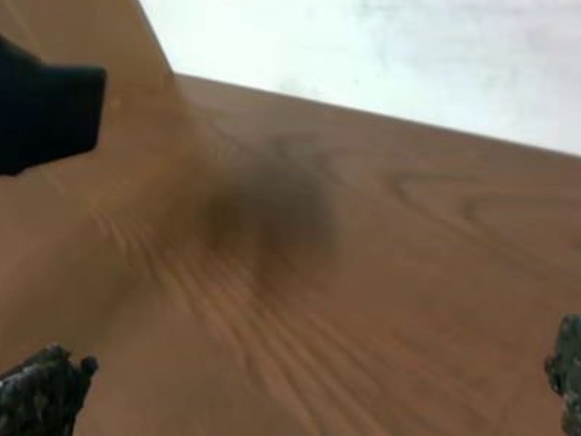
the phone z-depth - 31.2 centimeters
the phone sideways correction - Left by 18.9 centimeters
